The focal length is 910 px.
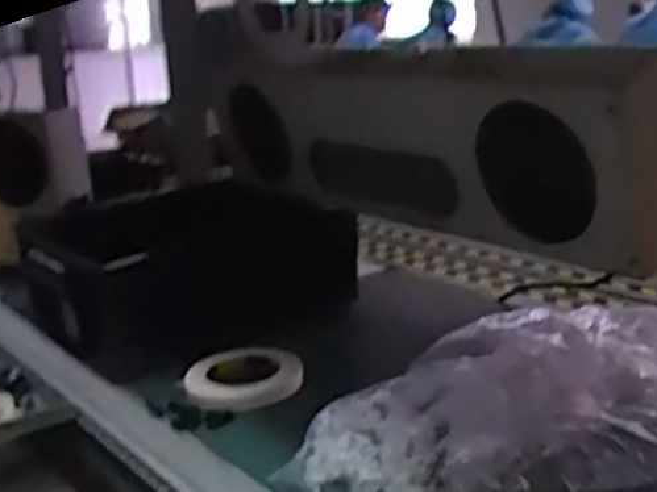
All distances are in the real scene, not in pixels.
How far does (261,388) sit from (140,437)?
0.399 ft

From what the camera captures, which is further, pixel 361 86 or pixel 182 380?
pixel 182 380

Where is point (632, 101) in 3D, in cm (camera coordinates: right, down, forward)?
(20.5, -9.7, 60.9)

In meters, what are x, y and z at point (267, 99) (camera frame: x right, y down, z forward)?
(-0.075, -0.181, 1.120)

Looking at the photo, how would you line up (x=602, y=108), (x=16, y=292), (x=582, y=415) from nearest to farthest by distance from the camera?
(x=602, y=108) < (x=582, y=415) < (x=16, y=292)

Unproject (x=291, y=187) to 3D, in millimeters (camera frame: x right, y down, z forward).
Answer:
(-45, -71, 1095)

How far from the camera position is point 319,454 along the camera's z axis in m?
0.710

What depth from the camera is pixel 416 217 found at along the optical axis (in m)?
0.825

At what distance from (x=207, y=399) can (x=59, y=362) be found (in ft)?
0.846

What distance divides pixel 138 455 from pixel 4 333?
1.159ft

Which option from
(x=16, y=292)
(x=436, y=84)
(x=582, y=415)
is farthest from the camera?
(x=16, y=292)

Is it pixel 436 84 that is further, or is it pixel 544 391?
pixel 436 84

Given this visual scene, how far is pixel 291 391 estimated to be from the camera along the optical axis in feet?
2.964

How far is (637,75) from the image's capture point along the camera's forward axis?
60.6 centimetres

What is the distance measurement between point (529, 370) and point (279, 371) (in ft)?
1.015

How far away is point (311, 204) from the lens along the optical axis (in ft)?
3.632

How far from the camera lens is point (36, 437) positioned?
89.7 cm

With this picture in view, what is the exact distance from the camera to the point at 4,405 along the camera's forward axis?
0.971 m

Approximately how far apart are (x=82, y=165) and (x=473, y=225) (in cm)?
90.8

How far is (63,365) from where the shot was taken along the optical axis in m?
1.052

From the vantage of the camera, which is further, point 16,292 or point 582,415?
point 16,292

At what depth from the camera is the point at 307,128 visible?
0.943m

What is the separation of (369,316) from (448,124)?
0.368 m
